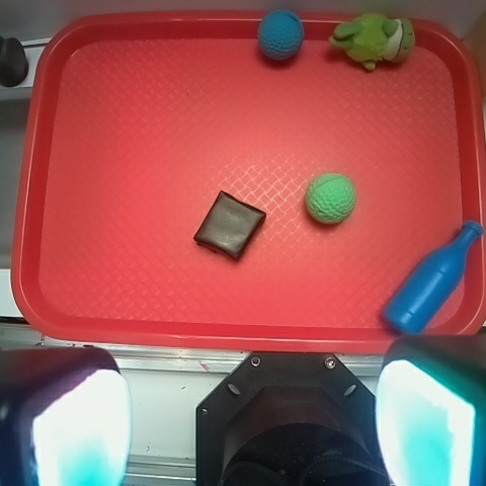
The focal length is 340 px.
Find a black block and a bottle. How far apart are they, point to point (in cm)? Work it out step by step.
Black block: at (229, 224), depth ≈ 28.3 cm
Bottle: at (432, 281), depth ≈ 26.7 cm
Gap across the image ≈ 17.3 cm
Depth gap = 28.3 - 26.7 = 1.6 cm
Total distance = √(gap across the image² + depth gap²) = √(17.3² + 1.6²) = 17.4 cm
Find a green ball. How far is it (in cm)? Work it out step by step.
Position in the image: (329, 197)
Opposite edges: (330, 173), (330, 224)
Size in the image = 224 - 173 = 51 px
True size ≈ 4.1 cm
Distance from the camera = focal length · true size / size in the image = 340 · 4.1 / 51 = 27.3 cm
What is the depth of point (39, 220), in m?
0.303
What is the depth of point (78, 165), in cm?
31.0
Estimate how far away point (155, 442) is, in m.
0.285
